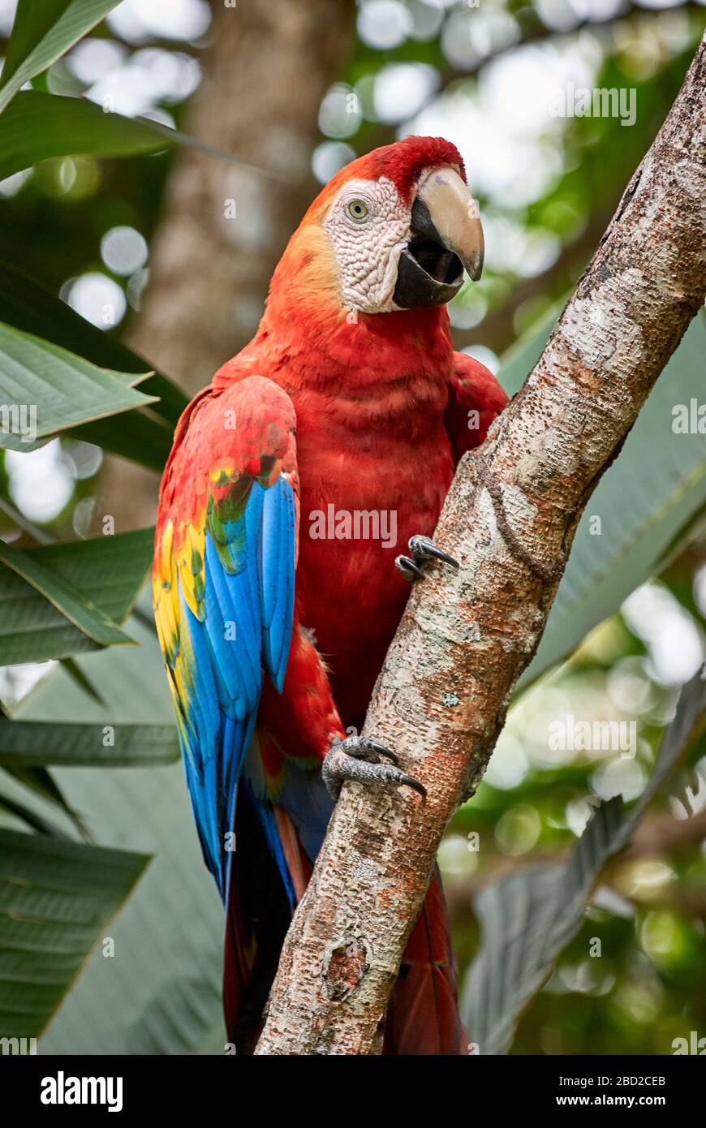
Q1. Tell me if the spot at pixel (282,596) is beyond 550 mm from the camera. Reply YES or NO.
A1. YES.

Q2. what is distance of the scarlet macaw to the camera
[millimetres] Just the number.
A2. 1103

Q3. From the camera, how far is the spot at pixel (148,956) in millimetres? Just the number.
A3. 1160

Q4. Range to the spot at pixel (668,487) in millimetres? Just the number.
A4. 1178

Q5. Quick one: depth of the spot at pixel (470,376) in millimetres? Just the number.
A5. 1149

